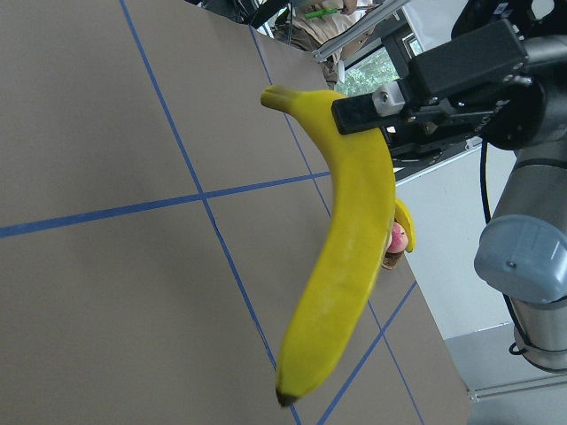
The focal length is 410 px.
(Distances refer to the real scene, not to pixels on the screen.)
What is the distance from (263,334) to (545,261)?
407 mm

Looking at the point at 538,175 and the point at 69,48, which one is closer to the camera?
the point at 538,175

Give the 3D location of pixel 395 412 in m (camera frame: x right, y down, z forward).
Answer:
(0.233, 0.412, 0.854)

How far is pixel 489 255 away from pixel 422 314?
947mm

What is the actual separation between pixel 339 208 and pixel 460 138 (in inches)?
4.66

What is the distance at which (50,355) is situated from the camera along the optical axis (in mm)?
371

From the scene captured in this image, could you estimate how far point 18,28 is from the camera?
47.4cm

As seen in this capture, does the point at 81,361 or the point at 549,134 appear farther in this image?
the point at 81,361

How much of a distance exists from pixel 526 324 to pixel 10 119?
21.72 inches

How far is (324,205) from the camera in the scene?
96.0 cm

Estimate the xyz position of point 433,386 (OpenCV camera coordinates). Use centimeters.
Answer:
(39.1, 45.0, 107.0)

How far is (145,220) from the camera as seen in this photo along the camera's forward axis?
0.519 meters

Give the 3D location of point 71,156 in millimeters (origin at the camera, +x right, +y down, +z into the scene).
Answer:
(-241, -66, 467)

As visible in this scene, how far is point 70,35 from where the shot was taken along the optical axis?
53.4 cm

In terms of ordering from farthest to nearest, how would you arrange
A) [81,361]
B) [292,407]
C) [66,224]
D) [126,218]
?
[292,407] → [126,218] → [66,224] → [81,361]

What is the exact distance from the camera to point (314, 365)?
8.96 inches

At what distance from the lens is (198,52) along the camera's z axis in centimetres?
77.1

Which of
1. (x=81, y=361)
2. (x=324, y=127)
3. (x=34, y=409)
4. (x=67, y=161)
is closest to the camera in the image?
(x=324, y=127)

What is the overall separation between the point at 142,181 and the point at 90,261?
0.137 metres

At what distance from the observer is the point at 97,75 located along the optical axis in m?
0.545

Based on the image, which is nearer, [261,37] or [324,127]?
[324,127]

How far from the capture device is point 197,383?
0.486 meters

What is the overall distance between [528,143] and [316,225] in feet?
2.013
